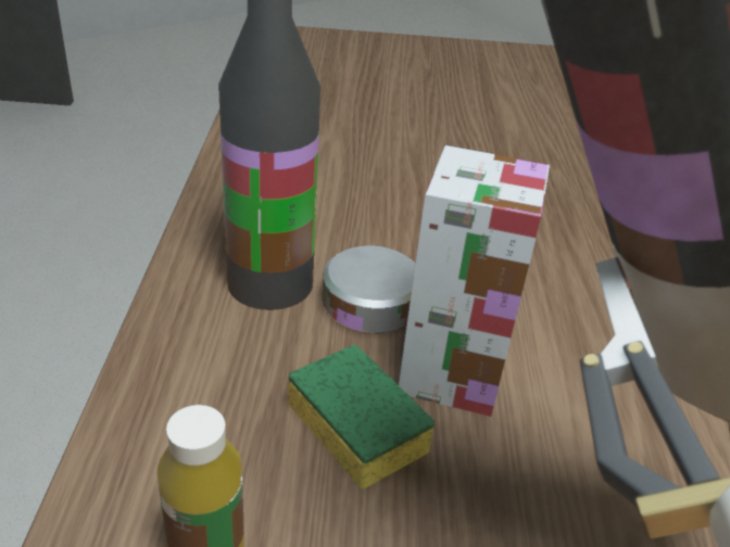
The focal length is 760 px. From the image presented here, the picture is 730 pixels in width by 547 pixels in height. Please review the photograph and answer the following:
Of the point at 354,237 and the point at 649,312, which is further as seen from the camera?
the point at 354,237

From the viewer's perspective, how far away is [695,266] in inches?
10.69

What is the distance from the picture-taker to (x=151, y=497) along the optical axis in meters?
0.489

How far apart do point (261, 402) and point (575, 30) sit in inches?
15.60

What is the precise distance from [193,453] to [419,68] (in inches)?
32.64

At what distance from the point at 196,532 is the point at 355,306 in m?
0.244

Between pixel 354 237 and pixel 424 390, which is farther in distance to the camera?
pixel 354 237

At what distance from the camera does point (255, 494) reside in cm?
49.8

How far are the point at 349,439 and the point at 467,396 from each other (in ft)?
0.354

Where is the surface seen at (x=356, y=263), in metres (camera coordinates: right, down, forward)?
(-0.007, -0.009, 0.652)

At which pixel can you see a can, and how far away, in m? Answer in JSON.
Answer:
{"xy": [368, 289], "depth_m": 0.624}

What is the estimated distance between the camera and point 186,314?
0.636 meters

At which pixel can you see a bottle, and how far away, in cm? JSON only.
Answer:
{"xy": [201, 482], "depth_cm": 40.0}

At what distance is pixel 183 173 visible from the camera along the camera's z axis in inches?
97.91

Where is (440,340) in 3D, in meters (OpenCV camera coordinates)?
(0.053, 0.047, 0.539)

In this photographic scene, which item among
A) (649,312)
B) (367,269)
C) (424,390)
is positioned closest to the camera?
(649,312)

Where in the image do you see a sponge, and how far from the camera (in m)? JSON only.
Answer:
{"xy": [360, 415], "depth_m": 0.517}

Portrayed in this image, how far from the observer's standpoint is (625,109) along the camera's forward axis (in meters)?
0.240

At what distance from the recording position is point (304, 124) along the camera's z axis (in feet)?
1.831

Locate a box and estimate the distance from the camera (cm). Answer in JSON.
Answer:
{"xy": [469, 276], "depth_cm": 50.1}

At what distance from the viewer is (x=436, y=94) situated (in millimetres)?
1034
